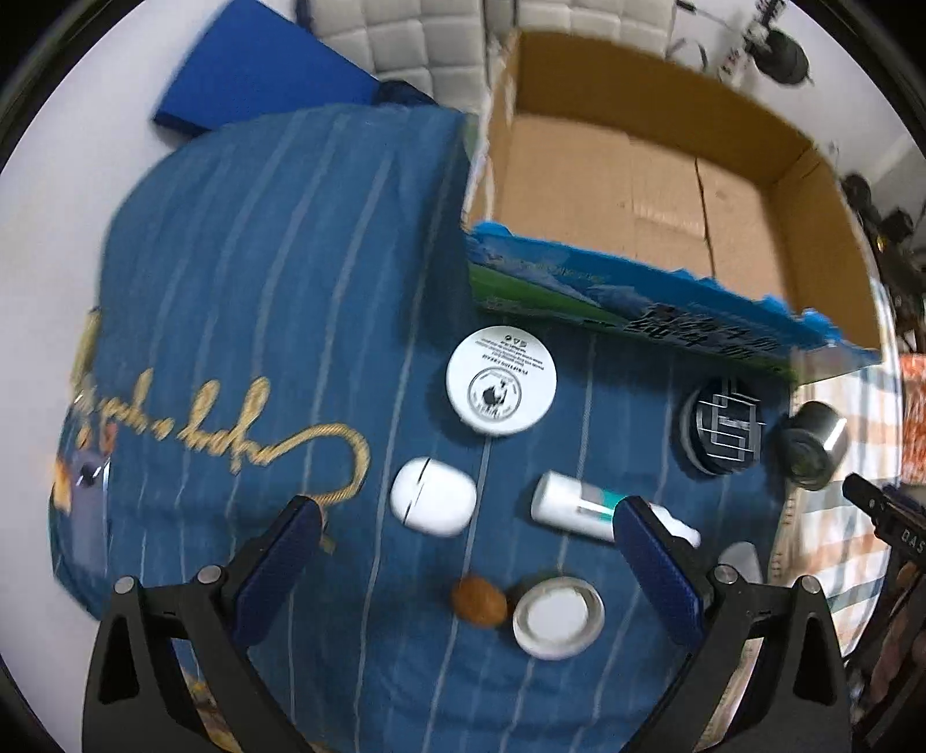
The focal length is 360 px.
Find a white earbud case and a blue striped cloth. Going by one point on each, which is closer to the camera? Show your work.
White earbud case: at (433, 503), depth ≈ 23.0 cm
Blue striped cloth: at (261, 261), depth ≈ 26.4 cm
Compare the depths: 23.0 < 26.4
Closer: white earbud case
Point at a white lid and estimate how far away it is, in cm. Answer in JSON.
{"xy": [557, 617], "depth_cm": 20.7}
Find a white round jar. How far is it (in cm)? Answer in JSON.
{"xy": [501, 380], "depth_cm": 22.7}
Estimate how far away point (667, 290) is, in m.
0.169
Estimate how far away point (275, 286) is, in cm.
26.2
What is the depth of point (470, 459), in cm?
24.6
